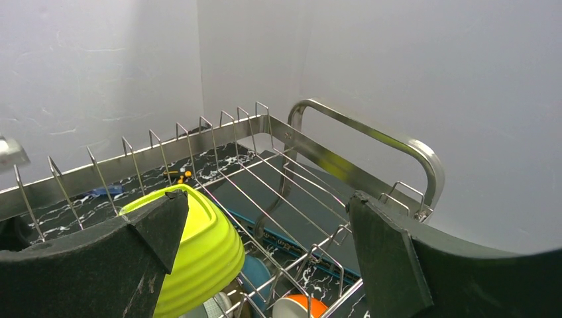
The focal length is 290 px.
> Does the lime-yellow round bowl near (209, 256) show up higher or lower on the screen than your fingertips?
lower
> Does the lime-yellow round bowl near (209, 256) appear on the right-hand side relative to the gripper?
no
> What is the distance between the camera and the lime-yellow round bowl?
8.1 inches
